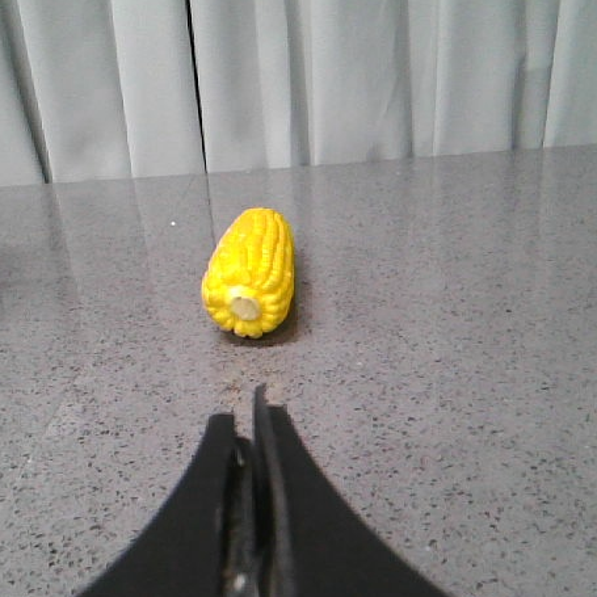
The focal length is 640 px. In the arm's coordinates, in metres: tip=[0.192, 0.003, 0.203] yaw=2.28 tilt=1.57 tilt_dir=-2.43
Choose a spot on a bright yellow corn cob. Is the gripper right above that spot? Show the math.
Bright yellow corn cob: at (248, 278)
Going straight down, the gripper lands: below the picture
Error right in the picture ~ -0.005 m
Error up in the picture ~ 0.227 m
Picture right, in the arm's axes = (cos(yaw), sin(yaw)) = (cos(2.28), sin(2.28)) = (-0.651, 0.759)
Picture up, in the arm's axes = (-sin(yaw), cos(yaw)) = (-0.759, -0.651)
Move = error right * picture right + error up * picture up = -0.005 * (-0.651, 0.759) + 0.227 * (-0.759, -0.651) = (-0.169, -0.152) m
Target = tip + move = (0.192, 0.003) + (-0.169, -0.152) = (0.023, -0.149) m
Length of the move = sqrt((-0.169)**2 + (-0.152)**2) = 0.227 m
Lined up (within 0.02 m)? 0.227 >= 0.02, so no
